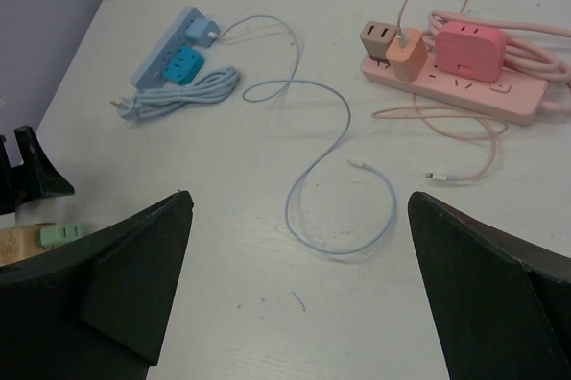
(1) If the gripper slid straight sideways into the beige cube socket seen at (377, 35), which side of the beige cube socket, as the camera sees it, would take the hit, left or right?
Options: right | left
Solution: left
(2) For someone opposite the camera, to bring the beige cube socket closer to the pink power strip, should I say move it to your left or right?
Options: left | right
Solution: left
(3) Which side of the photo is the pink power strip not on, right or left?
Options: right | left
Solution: left
